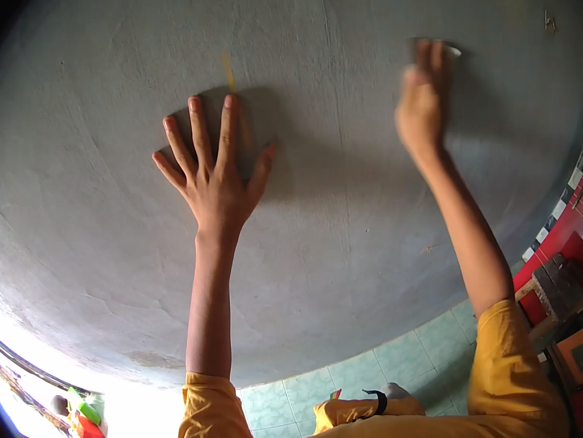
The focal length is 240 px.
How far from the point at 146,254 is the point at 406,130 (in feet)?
1.452

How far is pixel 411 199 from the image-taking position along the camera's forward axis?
16.42 inches

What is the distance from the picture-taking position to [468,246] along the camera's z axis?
25.7cm

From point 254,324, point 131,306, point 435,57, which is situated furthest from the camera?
point 254,324

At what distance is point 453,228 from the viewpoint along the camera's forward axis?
27.7 cm

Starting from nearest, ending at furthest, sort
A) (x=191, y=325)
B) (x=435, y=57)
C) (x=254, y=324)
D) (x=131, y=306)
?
(x=435, y=57), (x=191, y=325), (x=131, y=306), (x=254, y=324)

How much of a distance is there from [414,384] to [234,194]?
1.415 meters

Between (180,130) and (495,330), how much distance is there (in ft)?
1.445

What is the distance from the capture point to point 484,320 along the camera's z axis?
8.50 inches

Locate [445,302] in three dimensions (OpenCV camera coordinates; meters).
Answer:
(0.849, 0.470, 1.073)

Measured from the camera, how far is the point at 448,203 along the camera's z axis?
0.271 metres

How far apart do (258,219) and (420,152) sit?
0.255 meters

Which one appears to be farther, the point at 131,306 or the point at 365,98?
the point at 131,306

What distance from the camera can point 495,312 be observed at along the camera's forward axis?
20.5cm

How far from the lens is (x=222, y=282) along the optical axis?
0.297 m

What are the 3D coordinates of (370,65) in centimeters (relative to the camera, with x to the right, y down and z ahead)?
(9.0, -19.0, 23.7)

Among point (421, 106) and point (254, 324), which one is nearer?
point (421, 106)

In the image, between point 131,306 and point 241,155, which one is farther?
point 131,306

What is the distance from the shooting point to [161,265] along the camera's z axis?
375 millimetres

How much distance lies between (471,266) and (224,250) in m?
0.335

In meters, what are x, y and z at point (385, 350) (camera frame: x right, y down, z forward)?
(0.543, 0.790, 1.191)

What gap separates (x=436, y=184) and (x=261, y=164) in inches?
9.13

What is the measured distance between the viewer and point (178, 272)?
1.315ft
